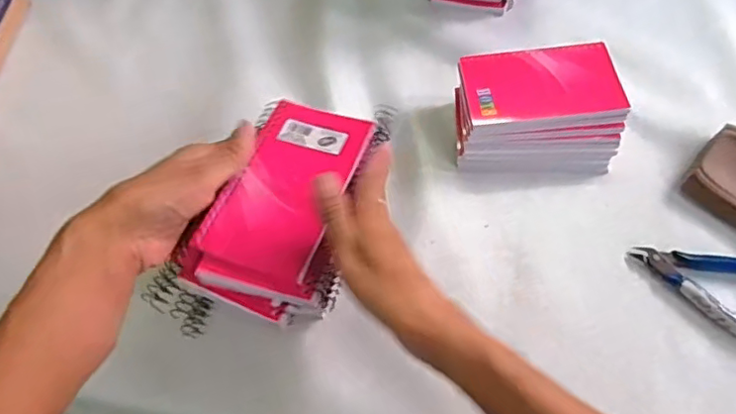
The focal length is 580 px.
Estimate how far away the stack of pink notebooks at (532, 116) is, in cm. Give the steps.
Edges: (454, 107), (630, 107)
Physical size ≈ 15.4 cm
Size in pixels = 630 - 454 = 176 px
Depth = focal length × physical size / size in pixels = 580 × 15.4 / 176 = 50.8 cm
